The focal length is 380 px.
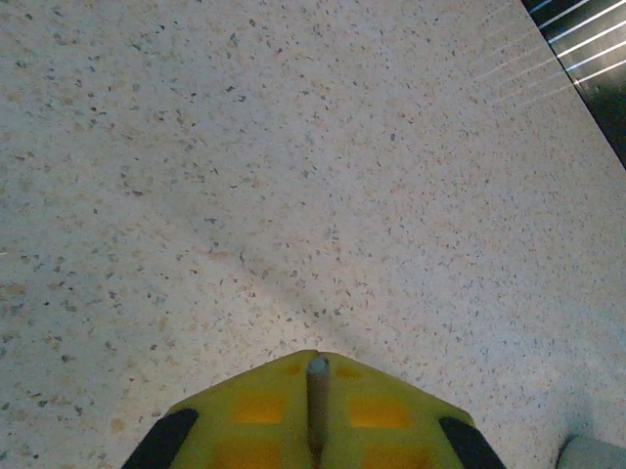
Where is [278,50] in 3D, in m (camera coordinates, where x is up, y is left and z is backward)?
(0.092, 0.017, -0.190)

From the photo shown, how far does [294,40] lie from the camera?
0.646 ft

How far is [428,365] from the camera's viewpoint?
21.7cm

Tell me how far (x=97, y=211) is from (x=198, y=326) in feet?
0.186

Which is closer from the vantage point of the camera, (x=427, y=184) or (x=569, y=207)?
(x=427, y=184)

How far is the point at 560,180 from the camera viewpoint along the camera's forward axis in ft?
1.135

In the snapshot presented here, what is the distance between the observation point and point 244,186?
169 mm

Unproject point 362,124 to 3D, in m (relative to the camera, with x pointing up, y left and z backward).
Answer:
(0.062, -0.028, -0.215)

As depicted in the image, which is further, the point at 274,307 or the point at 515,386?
the point at 515,386

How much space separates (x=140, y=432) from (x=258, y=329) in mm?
56

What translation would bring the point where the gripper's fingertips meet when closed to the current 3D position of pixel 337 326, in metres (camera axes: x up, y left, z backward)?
(-0.011, -0.011, -0.093)

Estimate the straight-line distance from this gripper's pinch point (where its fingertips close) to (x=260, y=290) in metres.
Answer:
0.078

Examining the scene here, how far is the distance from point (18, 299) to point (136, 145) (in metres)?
0.066

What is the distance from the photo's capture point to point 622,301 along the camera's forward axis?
0.384 meters

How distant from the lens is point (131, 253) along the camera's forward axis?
14.0cm

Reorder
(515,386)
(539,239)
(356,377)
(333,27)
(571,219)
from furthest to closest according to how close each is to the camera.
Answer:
1. (571,219)
2. (539,239)
3. (515,386)
4. (333,27)
5. (356,377)

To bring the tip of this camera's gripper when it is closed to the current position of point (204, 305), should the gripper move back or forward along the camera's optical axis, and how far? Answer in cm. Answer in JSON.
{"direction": "forward", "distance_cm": 5.9}

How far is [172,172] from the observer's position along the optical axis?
153 mm

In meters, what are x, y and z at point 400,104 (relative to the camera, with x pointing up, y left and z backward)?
(0.081, -0.054, -0.236)

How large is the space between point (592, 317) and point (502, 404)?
161 mm

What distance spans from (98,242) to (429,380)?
18.3cm

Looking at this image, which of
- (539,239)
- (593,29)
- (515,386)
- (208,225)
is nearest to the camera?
(208,225)

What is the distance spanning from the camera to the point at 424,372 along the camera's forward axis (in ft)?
0.703

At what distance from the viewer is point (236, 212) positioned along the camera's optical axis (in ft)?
0.543

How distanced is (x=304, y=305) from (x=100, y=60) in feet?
0.428

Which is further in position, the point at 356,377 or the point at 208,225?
the point at 208,225

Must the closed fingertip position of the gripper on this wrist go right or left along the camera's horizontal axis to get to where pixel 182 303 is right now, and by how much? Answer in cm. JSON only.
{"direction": "left", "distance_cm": 5.2}
